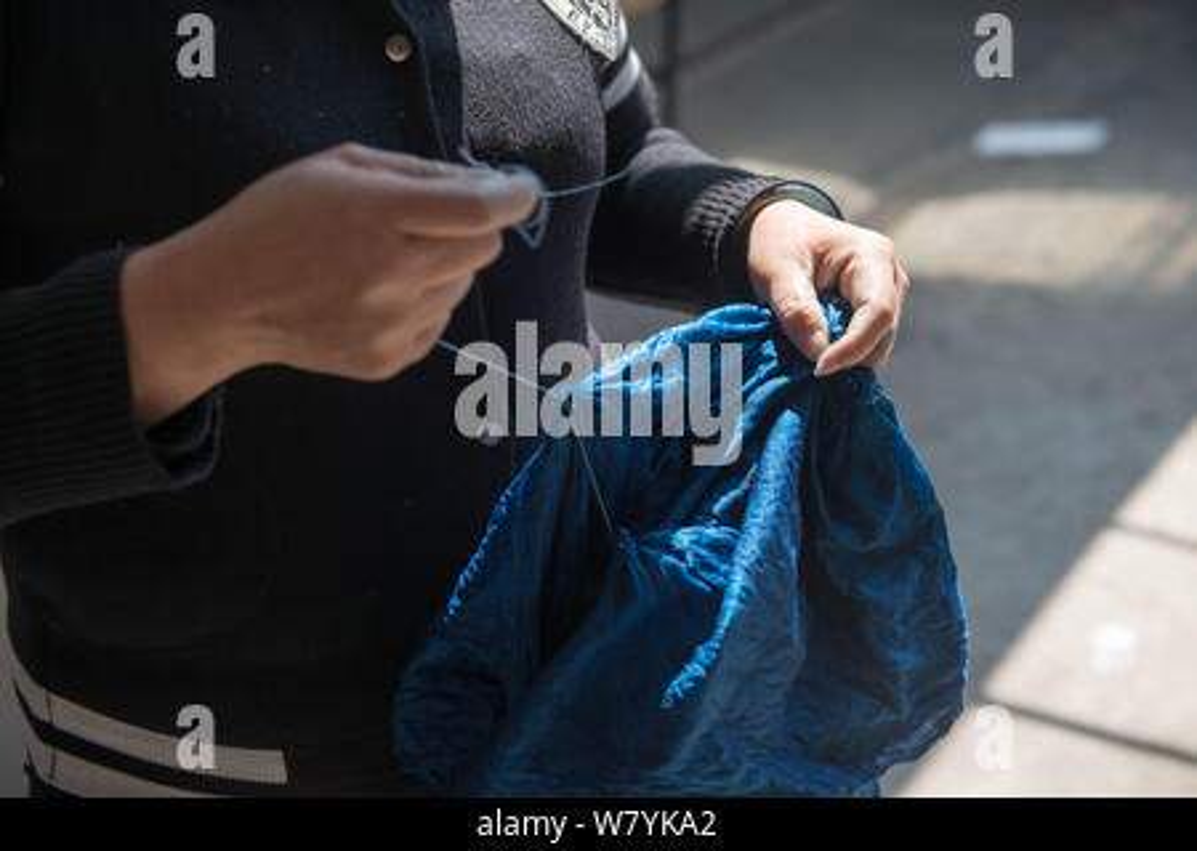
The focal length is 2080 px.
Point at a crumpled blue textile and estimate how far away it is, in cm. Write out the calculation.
Position in the image: (703, 605)
Edge pixels: (395, 732), (937, 503)
Span in pixels = √((937 - 395)² + (732 - 503)²) = 588 px
Physical span ≈ 26.0 cm
Distance from the camera = focal length × physical span / span in pixels = 2080 × 26.0 / 588 = 92.0 cm
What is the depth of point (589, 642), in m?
0.903
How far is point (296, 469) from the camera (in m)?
0.886
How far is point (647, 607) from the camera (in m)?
0.905
